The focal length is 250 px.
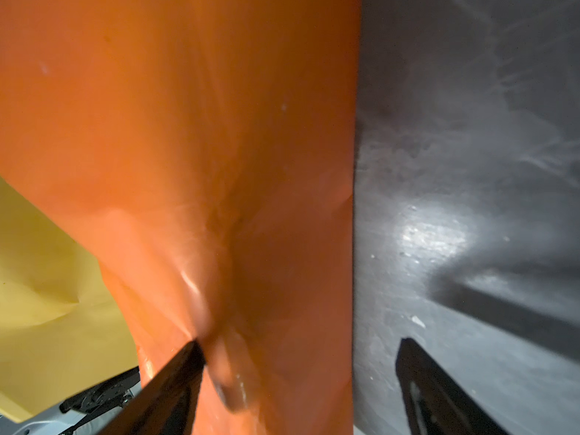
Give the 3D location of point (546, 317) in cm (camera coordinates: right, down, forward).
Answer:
(8.2, 3.0, 7.7)

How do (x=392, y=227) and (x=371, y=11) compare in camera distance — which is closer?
(x=371, y=11)

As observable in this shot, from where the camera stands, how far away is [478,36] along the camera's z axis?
6.1cm

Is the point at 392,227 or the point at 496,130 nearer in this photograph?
the point at 496,130

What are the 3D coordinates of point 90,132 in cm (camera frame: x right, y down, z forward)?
(-5.5, -2.2, 7.1)

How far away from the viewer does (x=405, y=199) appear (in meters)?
0.092

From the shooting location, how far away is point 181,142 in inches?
2.50

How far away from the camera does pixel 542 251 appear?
71mm

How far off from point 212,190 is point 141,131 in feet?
0.072

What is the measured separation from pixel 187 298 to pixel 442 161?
0.298 feet

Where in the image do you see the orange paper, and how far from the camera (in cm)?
(178,148), 6.4 cm

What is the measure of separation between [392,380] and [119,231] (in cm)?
14.9

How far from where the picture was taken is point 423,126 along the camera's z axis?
0.078 metres

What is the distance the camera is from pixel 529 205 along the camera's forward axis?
69 millimetres

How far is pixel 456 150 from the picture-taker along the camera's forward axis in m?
0.075

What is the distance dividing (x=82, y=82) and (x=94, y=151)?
1.8 centimetres

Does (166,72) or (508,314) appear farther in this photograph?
(508,314)

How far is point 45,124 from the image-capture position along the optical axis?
2.97 inches
